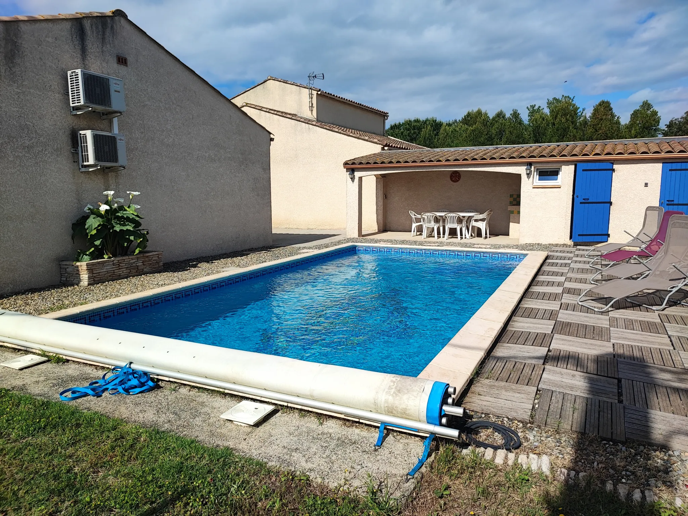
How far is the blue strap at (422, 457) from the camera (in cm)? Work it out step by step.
Edge pixels: (433, 434), (411, 477)
True size ~ 28.7 cm
Size in pixels = sqrt((433 - 411)**2 + (477 - 434)**2) = 48 px
Focal length ~ 450 px
Depth = focal length * true size / size in pixels = 450 * 28.7 / 48 = 269.1 cm
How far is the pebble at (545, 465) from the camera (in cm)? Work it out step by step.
Edge pixels: (544, 454), (544, 474)
True size ~ 11.7 cm
Size in pixels = 474 - 454 = 20 px
Depth = focal length * true size / size in pixels = 450 * 11.7 / 20 = 263.2 cm
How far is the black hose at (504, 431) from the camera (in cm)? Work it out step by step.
Edge pixels: (462, 430), (520, 442)
True size ~ 38.9 cm
Size in pixels = sqrt((520 - 462)**2 + (442 - 430)**2) = 59 px
Depth = focal length * true size / size in pixels = 450 * 38.9 / 59 = 296.7 cm
